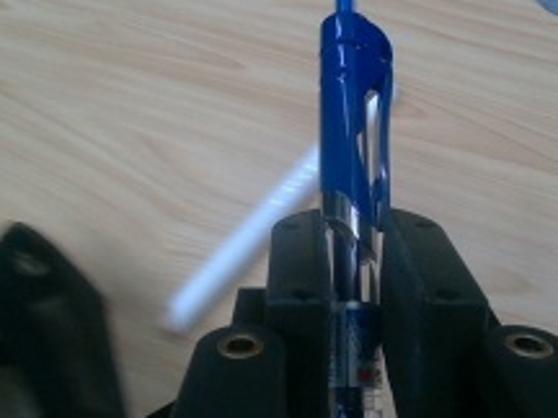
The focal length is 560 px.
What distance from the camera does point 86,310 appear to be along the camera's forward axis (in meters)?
0.184

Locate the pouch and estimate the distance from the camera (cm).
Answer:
(27, 313), 16.8 cm

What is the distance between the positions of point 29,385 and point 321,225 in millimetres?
104

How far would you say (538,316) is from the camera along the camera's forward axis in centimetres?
19.8

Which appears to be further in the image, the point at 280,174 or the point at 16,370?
the point at 280,174

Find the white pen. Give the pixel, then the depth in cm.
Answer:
[249, 241], 22.8 cm

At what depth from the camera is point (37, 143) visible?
29.7 cm

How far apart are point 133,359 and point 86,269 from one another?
1.98 inches

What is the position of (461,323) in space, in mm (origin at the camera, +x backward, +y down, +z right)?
(-73, 15, 24)

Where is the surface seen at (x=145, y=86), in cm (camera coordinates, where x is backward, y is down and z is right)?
(-30.2, -6.4, -7.0)

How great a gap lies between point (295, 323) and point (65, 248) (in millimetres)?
205

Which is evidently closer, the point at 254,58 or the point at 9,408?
the point at 9,408

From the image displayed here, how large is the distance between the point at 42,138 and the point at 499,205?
22.8 centimetres

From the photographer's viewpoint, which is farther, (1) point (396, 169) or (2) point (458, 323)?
(1) point (396, 169)

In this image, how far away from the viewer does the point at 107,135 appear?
289 millimetres

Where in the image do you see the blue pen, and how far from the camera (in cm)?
[352, 158], 10.3 cm

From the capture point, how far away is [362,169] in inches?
4.04

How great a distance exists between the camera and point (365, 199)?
100 mm

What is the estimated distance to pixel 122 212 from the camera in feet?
0.856

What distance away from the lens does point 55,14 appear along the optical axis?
1.155ft
